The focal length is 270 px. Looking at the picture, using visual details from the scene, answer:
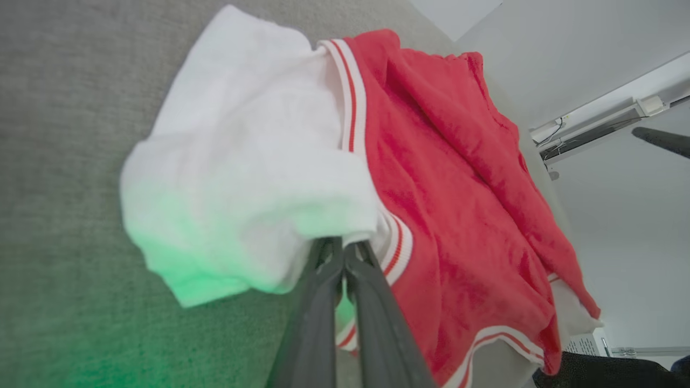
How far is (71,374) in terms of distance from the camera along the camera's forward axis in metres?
0.068

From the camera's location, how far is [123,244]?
85mm

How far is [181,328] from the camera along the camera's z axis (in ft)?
0.288

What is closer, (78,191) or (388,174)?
(78,191)

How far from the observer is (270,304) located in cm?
10.7

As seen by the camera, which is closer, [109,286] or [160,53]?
[109,286]

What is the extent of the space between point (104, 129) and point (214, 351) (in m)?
0.088

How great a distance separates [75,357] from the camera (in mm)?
70

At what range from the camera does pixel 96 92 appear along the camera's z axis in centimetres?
9.4

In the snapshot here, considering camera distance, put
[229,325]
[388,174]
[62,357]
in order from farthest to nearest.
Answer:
[388,174], [229,325], [62,357]

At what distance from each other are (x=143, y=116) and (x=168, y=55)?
36mm

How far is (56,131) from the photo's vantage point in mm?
83

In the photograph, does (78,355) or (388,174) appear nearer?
(78,355)

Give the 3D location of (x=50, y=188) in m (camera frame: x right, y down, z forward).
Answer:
(-0.091, 0.000, 0.078)

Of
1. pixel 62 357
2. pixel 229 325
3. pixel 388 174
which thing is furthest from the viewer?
pixel 388 174

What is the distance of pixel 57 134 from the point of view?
0.274 ft

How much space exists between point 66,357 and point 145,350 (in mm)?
20

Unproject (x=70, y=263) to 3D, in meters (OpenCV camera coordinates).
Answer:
(-0.082, 0.023, 0.076)

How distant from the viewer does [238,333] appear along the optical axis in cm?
9.8

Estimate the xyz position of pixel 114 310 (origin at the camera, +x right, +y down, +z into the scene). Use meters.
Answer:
(-0.071, 0.038, 0.079)

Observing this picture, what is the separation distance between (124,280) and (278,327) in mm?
57

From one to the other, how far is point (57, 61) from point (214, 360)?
122 millimetres

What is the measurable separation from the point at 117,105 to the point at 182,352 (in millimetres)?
92
